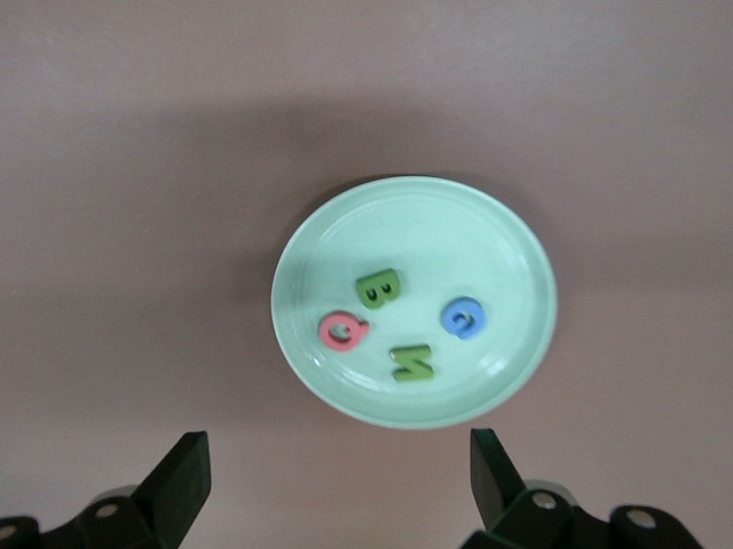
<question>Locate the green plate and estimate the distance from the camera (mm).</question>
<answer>(522, 343), 325 mm</answer>
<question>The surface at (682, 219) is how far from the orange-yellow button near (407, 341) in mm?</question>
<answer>This image doesn't seem to have an orange-yellow button in it.</answer>
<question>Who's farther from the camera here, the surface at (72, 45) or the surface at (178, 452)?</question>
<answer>I think the surface at (72, 45).</answer>
